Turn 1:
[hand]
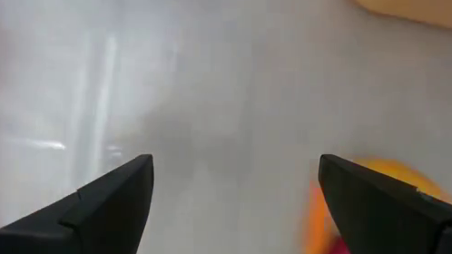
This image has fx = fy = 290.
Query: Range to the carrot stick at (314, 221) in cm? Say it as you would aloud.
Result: Twenty-two centimetres
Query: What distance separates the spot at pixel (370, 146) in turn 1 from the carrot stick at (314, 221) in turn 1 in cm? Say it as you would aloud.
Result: Eight centimetres
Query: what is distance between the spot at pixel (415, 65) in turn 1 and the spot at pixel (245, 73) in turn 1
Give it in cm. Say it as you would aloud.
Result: Fourteen centimetres
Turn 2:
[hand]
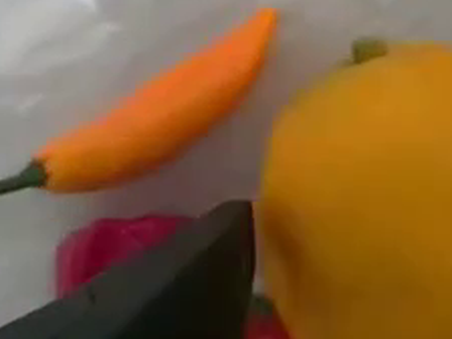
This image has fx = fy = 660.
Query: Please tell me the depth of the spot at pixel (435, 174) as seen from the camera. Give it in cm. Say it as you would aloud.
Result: Nine centimetres
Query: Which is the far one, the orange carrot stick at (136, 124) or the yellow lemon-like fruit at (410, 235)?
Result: The orange carrot stick
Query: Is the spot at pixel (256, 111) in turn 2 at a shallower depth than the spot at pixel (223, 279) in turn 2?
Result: Nope
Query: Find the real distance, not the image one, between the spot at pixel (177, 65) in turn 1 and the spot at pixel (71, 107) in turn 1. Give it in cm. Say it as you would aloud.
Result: Eight centimetres
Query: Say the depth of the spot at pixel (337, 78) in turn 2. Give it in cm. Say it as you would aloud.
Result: Eleven centimetres
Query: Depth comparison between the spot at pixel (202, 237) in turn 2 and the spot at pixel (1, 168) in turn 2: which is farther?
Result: The spot at pixel (1, 168) in turn 2
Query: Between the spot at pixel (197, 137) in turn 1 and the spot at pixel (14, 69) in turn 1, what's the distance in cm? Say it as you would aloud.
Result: Thirteen centimetres
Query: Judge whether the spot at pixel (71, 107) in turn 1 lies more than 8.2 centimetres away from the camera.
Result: Yep
